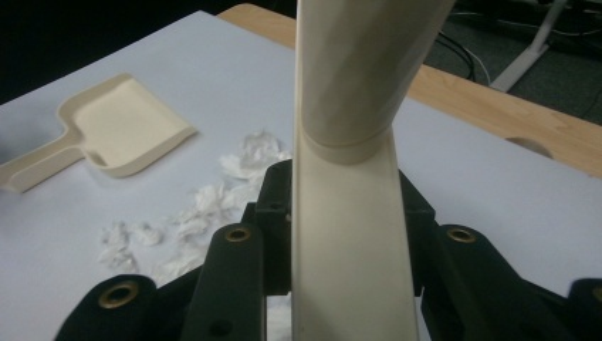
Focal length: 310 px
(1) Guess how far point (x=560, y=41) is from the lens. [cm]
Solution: 144.3cm
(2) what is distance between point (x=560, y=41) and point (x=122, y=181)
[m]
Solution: 1.903m
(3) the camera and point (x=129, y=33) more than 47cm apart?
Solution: yes
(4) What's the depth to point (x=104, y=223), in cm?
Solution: 28.1cm
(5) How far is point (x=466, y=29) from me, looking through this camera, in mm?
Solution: 1635mm
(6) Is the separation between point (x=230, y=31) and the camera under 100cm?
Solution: yes
